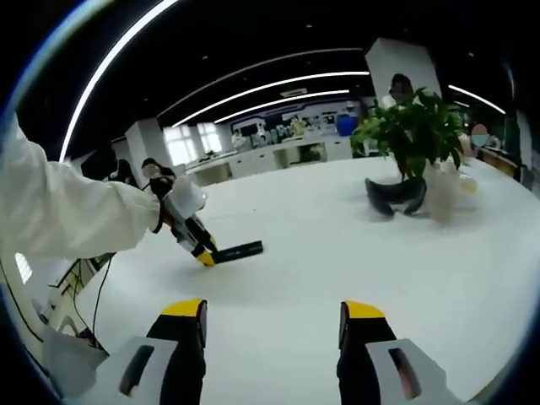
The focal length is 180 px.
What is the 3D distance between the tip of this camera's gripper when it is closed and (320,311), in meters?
0.143

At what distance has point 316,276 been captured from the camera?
0.962 feet

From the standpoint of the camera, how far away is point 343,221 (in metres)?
0.423

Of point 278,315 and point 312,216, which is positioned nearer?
point 278,315

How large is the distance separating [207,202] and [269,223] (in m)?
0.489

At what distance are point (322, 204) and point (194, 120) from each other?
17.120 ft

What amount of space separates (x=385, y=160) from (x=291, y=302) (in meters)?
0.953

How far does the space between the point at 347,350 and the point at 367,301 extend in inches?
7.44

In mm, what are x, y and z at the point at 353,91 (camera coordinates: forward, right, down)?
(3648, 2290, -3483)

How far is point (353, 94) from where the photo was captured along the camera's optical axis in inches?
145.07

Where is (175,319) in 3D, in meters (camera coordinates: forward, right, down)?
(0.075, -0.052, 0.056)

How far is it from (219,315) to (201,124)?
5.356 meters

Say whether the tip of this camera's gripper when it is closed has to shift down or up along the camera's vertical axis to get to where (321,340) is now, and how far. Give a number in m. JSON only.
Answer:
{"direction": "down", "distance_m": 0.106}

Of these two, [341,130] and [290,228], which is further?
[341,130]

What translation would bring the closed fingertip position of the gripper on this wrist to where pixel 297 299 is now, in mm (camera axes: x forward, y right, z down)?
(131, 30, 76)

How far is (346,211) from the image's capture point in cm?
46.2

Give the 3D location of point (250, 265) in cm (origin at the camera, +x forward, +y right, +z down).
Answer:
(36.6, -4.5, 10.3)

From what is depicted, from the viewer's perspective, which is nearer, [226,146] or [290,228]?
[290,228]

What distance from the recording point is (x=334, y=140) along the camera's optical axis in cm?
223.9

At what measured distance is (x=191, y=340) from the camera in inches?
2.60

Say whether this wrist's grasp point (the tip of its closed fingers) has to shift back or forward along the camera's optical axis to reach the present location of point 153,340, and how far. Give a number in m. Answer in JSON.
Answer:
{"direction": "back", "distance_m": 0.073}

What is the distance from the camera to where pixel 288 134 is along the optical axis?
443.4cm

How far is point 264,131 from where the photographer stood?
4.598m

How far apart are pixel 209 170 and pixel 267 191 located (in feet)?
9.228

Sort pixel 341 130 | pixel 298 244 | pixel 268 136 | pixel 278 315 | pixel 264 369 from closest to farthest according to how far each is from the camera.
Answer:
pixel 264 369 < pixel 278 315 < pixel 298 244 < pixel 341 130 < pixel 268 136

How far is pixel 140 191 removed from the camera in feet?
0.923

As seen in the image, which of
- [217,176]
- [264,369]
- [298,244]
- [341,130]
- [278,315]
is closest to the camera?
[264,369]
